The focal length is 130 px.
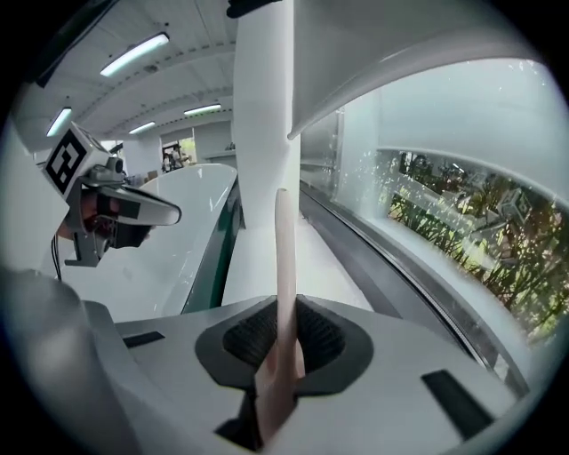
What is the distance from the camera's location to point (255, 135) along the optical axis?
364 mm

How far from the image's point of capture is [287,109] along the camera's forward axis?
336 mm

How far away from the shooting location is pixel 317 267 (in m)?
0.33

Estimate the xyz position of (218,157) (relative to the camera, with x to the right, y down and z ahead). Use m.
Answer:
(-0.777, -0.804, 1.300)

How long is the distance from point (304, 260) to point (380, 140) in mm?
577

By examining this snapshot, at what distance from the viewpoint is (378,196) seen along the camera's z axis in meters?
0.57

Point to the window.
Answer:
(462, 222)

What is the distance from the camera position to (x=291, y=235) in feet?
0.39

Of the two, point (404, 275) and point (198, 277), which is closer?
point (198, 277)

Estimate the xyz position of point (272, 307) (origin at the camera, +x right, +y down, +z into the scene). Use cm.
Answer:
(-1.2, 5.9, 9.5)

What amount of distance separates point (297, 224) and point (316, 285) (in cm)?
30.2

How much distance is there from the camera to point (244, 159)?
1.288ft

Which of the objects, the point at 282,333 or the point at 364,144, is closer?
the point at 282,333

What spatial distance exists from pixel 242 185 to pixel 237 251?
8.76 inches

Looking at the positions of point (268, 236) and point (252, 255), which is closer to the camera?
point (252, 255)

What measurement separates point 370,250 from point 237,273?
0.33 m

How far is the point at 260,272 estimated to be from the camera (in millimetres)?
313

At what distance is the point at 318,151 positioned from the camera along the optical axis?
79.0 centimetres
